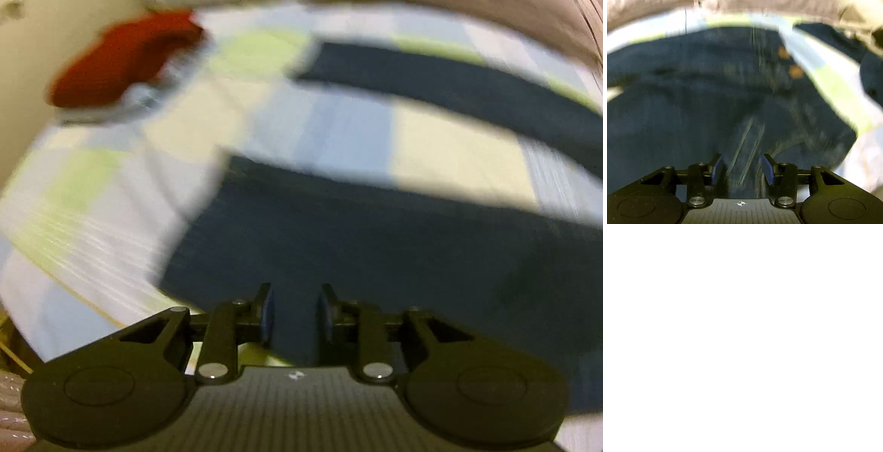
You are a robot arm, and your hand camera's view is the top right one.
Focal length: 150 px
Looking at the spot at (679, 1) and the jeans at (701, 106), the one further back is the spot at (679, 1).
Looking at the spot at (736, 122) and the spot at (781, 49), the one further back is the spot at (781, 49).
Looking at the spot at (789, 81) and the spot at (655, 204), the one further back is the spot at (789, 81).
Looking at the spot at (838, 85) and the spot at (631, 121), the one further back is the spot at (838, 85).
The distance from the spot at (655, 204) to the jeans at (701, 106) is 0.166 m.
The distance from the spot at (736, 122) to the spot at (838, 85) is 0.253 m.
